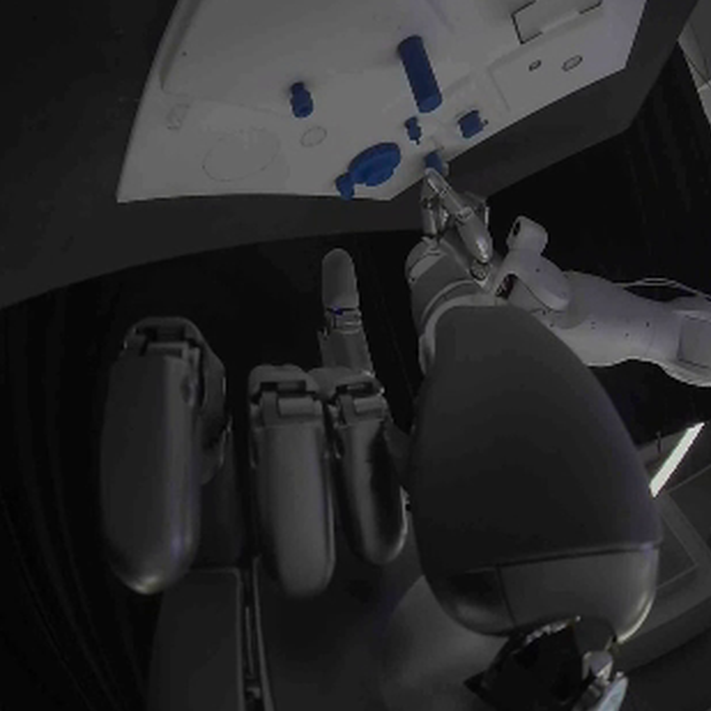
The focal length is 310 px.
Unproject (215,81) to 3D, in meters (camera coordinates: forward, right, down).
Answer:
(0.130, -0.078, -0.111)

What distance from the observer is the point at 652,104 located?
68.1 centimetres

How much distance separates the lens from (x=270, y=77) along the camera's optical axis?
0.473ft

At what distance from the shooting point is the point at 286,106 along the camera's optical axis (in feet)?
0.57

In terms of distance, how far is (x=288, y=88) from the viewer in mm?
159

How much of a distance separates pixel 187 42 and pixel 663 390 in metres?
1.58

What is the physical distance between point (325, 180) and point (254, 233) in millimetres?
121

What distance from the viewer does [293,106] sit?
0.16 metres

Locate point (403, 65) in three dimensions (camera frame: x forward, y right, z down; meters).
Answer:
(0.153, 0.024, -0.139)

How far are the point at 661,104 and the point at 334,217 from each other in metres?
1.38

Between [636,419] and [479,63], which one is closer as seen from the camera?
[479,63]

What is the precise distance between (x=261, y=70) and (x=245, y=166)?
0.11 m

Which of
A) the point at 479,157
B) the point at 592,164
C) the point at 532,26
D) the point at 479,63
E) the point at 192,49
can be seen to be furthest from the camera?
the point at 592,164

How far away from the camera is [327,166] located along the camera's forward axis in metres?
0.30

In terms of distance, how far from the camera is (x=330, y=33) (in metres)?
0.13

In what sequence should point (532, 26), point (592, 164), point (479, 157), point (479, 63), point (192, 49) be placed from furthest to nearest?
point (592, 164) > point (479, 157) > point (479, 63) > point (532, 26) > point (192, 49)

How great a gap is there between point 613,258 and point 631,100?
0.83 m

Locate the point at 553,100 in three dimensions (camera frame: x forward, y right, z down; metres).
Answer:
(0.277, 0.235, -0.256)

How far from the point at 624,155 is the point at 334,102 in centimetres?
133.9

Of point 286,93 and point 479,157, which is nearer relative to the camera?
point 286,93

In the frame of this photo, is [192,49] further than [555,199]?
No

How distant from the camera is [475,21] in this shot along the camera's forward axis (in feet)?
0.50

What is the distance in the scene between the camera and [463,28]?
15.7 centimetres
